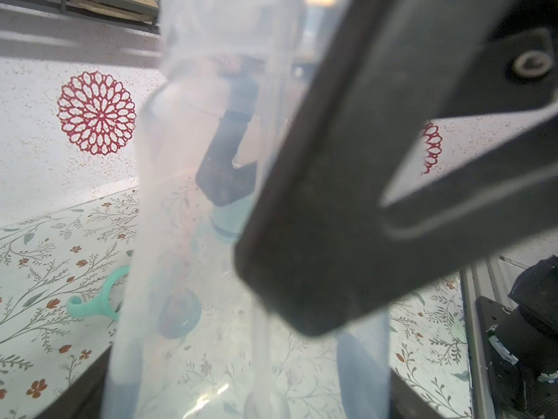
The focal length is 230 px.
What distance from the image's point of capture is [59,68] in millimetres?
383

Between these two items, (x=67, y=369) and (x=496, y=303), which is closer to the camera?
(x=67, y=369)

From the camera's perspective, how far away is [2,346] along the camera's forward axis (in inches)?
8.88

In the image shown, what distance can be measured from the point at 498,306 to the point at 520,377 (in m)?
0.134

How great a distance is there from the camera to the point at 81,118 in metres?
0.441

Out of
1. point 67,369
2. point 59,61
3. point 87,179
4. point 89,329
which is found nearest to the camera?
point 67,369

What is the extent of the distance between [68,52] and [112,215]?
0.997 feet

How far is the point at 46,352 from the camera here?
23.4 centimetres

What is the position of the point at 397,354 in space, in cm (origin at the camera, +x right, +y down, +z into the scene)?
(15.6, 18.4, 34.8)

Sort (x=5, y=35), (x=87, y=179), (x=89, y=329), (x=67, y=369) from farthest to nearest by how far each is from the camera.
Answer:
(x=87, y=179) → (x=5, y=35) → (x=89, y=329) → (x=67, y=369)

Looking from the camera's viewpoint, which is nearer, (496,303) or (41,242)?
(41,242)

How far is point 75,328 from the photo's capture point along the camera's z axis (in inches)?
10.33

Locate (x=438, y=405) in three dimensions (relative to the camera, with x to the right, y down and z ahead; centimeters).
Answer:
(18.2, 21.3, 30.7)

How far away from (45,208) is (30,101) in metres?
0.200

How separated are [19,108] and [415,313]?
0.757 meters

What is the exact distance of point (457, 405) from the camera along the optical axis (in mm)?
313

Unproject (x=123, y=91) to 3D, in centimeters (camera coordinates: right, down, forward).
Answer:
(-36.2, -25.8, 49.6)

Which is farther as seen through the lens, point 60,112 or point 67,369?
point 60,112

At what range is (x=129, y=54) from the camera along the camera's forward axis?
0.482 meters

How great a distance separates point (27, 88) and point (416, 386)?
73.7 cm

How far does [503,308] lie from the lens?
0.462m

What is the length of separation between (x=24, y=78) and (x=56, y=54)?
69mm

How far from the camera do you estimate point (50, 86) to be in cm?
37.9
